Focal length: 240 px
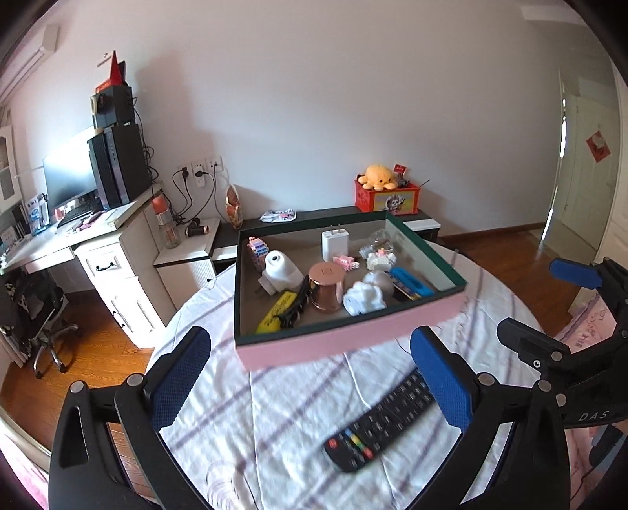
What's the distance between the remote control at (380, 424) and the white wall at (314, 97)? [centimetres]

About 134.0 cm.

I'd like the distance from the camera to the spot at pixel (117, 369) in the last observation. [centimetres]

Roughly 92.2 cm from the viewpoint.

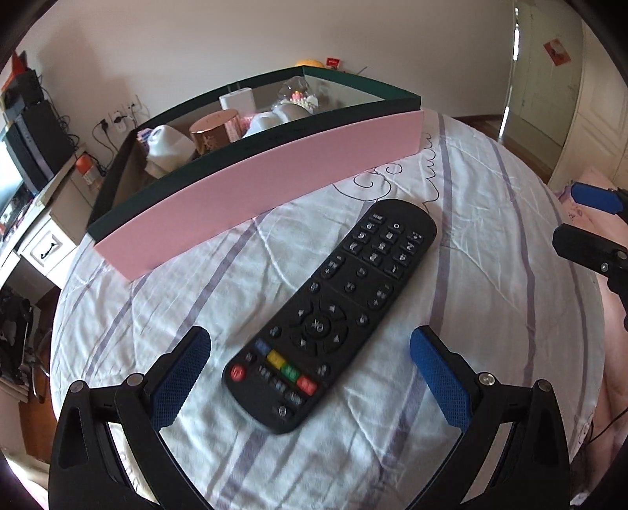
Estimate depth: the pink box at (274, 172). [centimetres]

Estimated at 15.4 cm.

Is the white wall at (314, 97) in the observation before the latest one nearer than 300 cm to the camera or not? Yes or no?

yes

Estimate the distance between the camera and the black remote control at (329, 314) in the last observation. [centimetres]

That's 10.9 cm.

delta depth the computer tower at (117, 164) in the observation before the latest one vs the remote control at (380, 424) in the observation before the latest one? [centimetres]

Around 57.0 cm, I think.

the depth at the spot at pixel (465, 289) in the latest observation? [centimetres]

11.7 cm or so.

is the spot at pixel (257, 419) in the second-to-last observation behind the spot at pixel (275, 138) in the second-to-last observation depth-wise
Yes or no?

no

